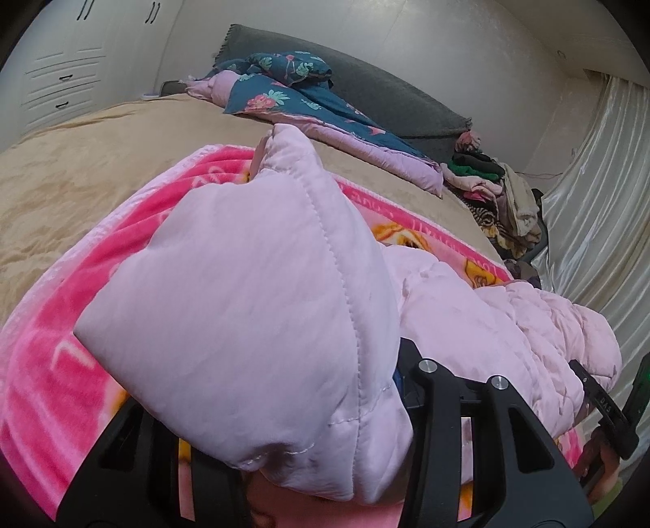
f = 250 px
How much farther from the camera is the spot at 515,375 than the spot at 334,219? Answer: 0.028 m
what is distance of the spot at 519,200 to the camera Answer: 1.405 m
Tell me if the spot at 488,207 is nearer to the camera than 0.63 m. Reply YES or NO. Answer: NO
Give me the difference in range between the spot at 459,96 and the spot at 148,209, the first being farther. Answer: 1.353 m
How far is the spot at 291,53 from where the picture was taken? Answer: 1.182 m
